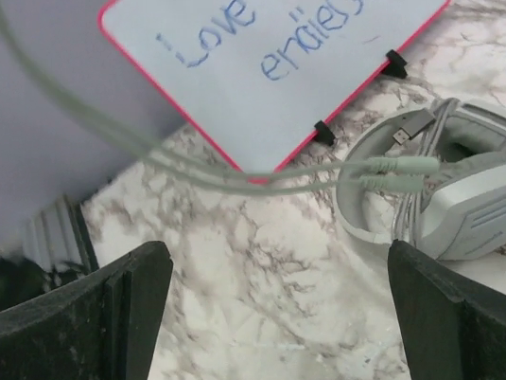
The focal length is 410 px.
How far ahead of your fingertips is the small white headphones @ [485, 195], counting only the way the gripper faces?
Roughly 0.127 meters.
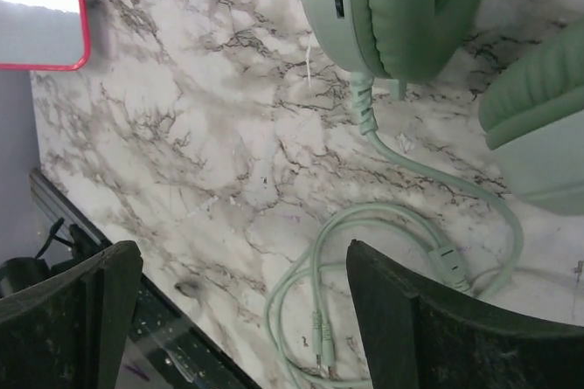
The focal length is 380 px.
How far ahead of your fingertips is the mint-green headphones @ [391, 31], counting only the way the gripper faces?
Roughly 0.037 meters.
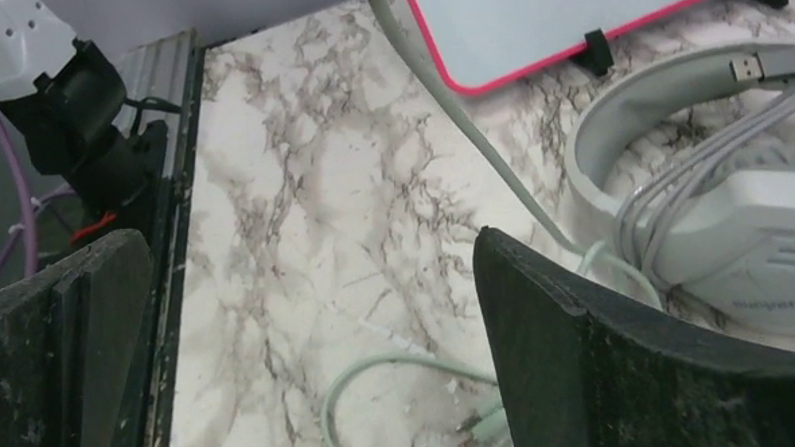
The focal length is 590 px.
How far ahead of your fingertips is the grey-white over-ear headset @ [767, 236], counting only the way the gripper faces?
Roughly 0.055 meters.
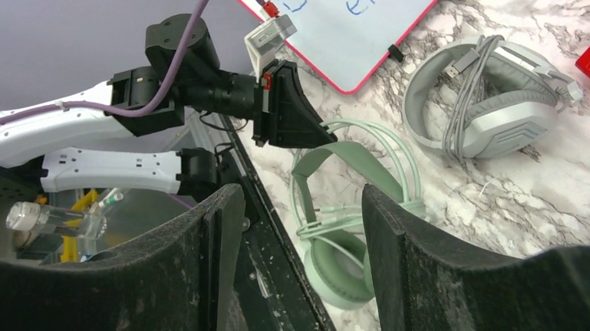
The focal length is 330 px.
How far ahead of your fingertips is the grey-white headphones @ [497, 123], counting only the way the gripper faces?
Roughly 0.196 meters.
